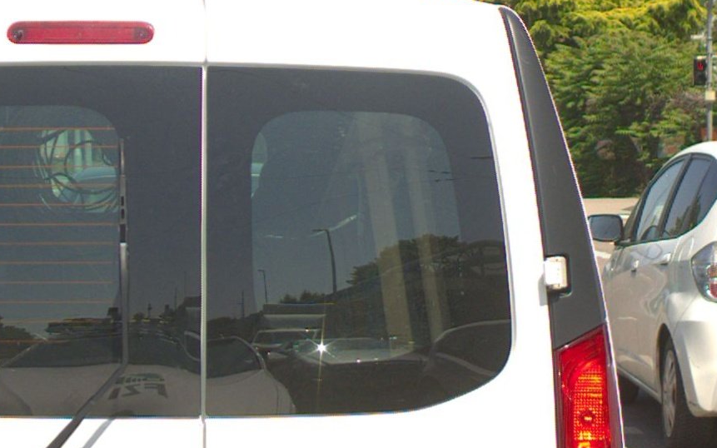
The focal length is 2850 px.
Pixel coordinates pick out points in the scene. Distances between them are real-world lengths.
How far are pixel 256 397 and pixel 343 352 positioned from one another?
152mm

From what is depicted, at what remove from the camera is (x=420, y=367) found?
4.70 metres

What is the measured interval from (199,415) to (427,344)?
1.30 ft

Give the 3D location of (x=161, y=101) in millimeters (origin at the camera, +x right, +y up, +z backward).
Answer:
(-311, 191, -4476)

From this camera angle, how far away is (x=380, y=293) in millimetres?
4921

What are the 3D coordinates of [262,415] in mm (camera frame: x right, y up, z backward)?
(-147, -294, -4394)

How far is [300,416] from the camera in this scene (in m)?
4.34

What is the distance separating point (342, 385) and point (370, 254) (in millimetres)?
791

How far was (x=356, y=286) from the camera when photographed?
5374 millimetres

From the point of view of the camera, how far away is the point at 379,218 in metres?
4.87

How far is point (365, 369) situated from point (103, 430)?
2.79 feet

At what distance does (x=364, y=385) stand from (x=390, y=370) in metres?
0.58

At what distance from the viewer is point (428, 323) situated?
15.2ft

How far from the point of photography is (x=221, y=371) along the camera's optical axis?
443cm

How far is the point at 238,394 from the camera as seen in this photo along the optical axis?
4.41m

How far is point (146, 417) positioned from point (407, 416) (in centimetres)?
40

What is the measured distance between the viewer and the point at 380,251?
16.2 ft

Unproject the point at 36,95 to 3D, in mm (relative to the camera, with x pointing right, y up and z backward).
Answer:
(-500, 199, -4415)
